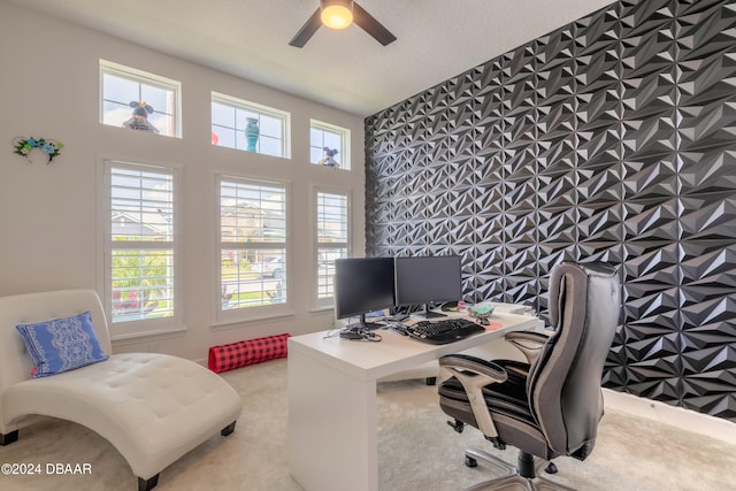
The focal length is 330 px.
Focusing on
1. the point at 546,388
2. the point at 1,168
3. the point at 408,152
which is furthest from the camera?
the point at 408,152

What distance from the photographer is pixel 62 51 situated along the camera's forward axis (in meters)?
2.72

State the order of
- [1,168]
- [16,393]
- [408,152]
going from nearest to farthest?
[16,393] → [1,168] → [408,152]

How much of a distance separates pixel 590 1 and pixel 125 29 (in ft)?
12.5

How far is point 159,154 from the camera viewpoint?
3139mm

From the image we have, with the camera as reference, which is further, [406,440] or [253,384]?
[253,384]

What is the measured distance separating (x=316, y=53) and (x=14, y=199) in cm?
276

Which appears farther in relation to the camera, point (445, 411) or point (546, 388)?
point (445, 411)

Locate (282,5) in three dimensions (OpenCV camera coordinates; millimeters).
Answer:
(-662, -1856, 2529)

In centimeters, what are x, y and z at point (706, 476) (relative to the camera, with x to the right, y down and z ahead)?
(181, 124, 175)

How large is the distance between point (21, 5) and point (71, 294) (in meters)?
2.30

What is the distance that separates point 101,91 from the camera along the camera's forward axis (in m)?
2.95

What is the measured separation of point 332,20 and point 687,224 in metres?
2.74

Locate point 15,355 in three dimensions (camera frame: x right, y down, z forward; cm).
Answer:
(-226, 71, 210)

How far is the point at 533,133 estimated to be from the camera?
2.95m

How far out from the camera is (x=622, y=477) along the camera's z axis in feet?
5.74

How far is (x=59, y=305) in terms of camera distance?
7.89 feet

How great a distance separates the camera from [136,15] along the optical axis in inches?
105

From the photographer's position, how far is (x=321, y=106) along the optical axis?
4.32 m

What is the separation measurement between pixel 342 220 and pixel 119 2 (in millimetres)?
2976

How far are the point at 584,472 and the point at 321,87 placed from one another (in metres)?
4.10

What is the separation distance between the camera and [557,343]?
1233mm
